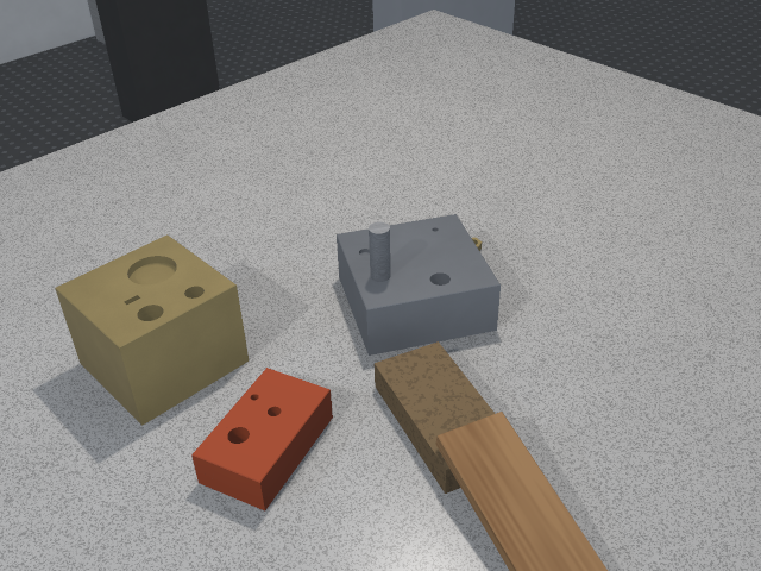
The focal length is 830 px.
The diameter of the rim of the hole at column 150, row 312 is 1.6 cm.
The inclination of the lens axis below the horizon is 38°.
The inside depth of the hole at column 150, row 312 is 1.0 cm.
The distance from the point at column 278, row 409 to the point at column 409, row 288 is 12.3 cm.
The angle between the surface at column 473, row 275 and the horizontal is 0°.
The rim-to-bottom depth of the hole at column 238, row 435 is 1.2 cm.
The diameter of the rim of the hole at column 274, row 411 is 0.8 cm.
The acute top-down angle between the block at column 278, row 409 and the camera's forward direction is 27°.
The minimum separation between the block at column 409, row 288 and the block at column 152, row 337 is 7.8 cm.
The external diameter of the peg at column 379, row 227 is 1.4 cm.
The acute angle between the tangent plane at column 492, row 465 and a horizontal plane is 10°.
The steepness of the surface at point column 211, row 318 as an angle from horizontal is 90°.
